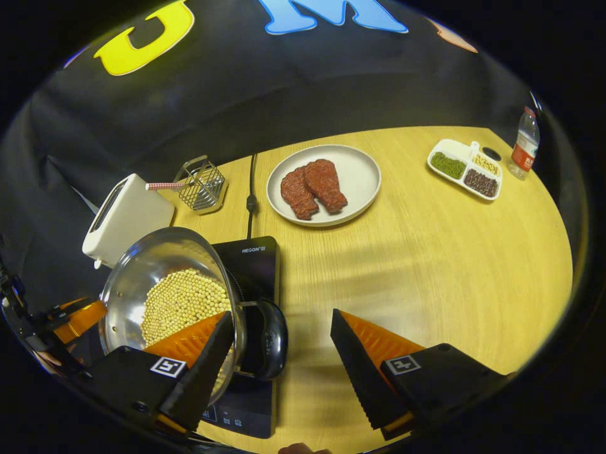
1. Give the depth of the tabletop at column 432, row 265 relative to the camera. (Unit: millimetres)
It's about 236 millimetres away.
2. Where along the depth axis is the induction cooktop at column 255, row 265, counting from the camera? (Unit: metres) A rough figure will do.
Approximately 0.25 metres.
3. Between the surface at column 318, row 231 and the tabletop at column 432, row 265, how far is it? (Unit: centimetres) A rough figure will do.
It comes to 18 centimetres.
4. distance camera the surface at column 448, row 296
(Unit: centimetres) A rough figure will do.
Looks like 20 centimetres.
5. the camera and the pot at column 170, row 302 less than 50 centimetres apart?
Yes.
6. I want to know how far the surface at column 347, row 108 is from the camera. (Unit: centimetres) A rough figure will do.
Around 41 centimetres.
